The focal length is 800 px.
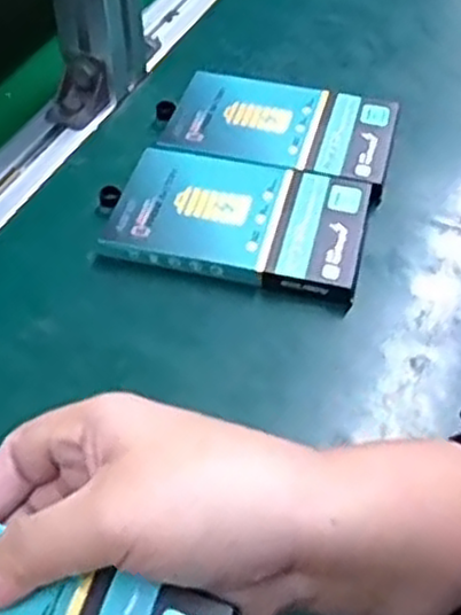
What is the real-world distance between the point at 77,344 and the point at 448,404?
0.177m

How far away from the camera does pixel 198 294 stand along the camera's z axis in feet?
1.378

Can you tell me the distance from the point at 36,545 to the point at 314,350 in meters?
0.185

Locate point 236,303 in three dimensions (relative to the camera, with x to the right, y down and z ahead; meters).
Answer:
(0.003, -0.003, 0.418)

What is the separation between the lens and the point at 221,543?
245mm

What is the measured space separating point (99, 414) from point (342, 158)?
250 mm

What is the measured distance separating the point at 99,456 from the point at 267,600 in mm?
68

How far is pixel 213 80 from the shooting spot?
1.663 ft

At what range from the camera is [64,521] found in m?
0.249

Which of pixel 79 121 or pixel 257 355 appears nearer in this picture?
pixel 257 355

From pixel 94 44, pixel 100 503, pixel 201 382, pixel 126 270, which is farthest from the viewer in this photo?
pixel 94 44

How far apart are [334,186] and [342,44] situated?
16.2 centimetres

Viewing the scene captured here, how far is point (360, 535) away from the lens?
0.248 metres

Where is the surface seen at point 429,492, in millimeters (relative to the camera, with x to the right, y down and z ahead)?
(62, 57, 259)

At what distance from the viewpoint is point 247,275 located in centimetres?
41.5

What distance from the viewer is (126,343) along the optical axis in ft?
1.311

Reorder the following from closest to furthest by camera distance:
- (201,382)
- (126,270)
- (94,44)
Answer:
(201,382) < (126,270) < (94,44)

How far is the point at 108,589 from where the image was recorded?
0.261 metres

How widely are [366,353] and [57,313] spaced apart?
15.5cm

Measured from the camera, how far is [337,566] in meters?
0.251

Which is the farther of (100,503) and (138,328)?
(138,328)

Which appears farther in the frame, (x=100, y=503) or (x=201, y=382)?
(x=201, y=382)

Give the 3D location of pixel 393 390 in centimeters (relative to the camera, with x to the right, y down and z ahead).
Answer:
(7.6, 3.8, 38.1)
